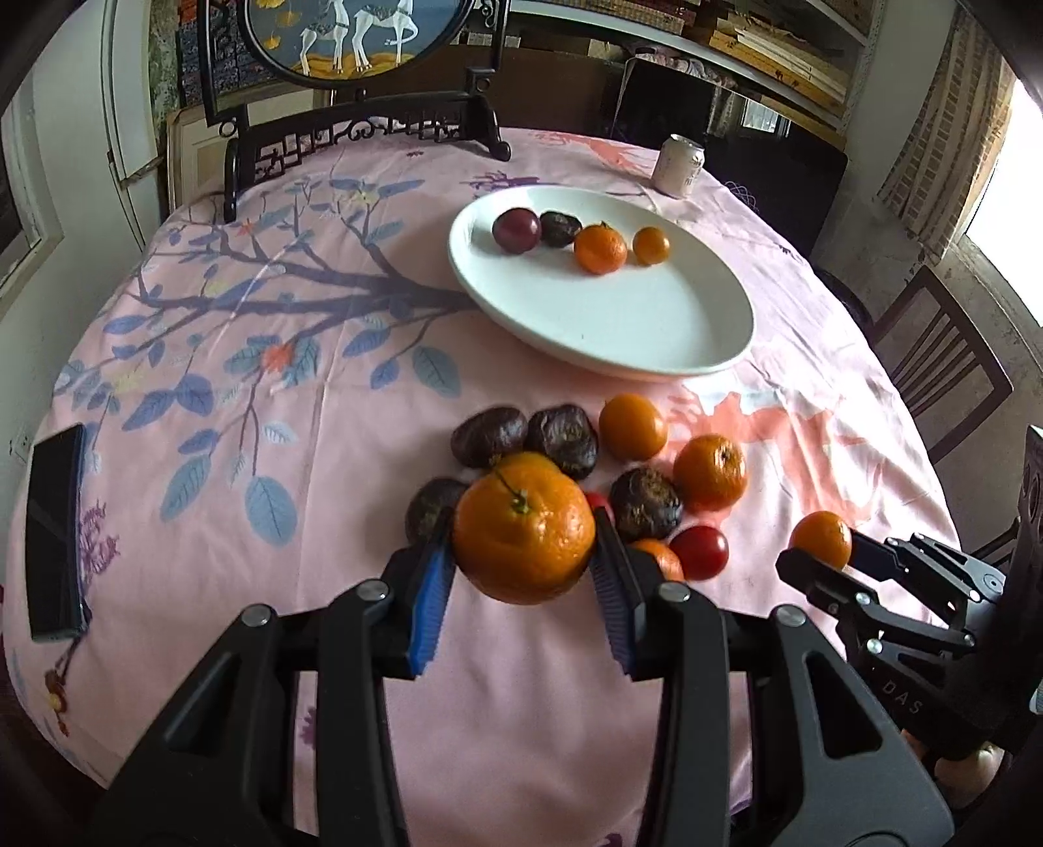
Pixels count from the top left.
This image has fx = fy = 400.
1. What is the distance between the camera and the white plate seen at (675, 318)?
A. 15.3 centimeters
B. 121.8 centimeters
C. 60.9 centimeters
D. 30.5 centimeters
D.
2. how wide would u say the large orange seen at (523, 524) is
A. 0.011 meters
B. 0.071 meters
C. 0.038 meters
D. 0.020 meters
C.
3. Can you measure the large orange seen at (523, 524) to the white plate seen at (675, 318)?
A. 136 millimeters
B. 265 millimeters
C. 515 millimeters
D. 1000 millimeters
B.
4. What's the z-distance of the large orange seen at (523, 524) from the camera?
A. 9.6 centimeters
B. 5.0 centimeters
A.
